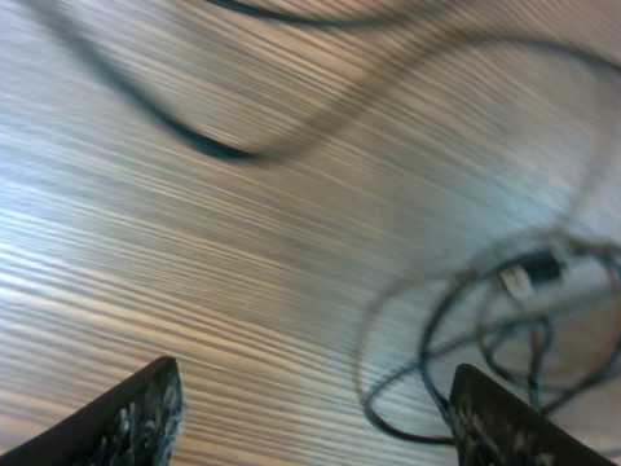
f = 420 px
Q1. How far does the surface at (x=139, y=325) lie from the point of view of this shot?
A) 112.3 cm B) 64.5 cm C) 37.0 cm D) 21.2 cm
A1. D)

Q2. what depth is the surface at (x=126, y=355) at
A) 22.0 cm B) 12.3 cm
A2. A)

Q3. Is the surface at (x=255, y=304) nearer to the camera than the surface at (x=232, y=39), or the other way round?
A) the surface at (x=232, y=39) B) the surface at (x=255, y=304)
A3. A)

